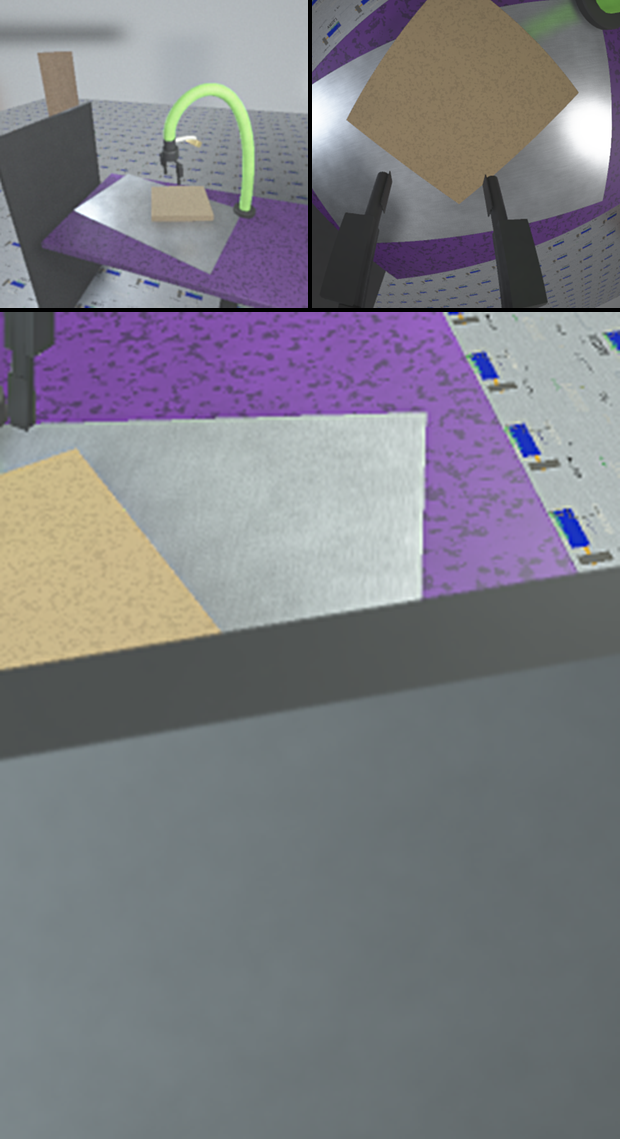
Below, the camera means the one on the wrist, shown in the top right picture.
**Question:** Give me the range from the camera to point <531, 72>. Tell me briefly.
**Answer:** 225 mm from the camera.

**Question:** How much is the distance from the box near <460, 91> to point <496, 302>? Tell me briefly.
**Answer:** Estimated: 2558 mm.

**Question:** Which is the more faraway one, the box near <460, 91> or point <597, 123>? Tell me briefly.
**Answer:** Point <597, 123>, by depth.

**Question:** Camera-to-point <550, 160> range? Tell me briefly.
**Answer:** Around 313 mm.

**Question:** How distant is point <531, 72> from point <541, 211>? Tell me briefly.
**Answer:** 264 mm

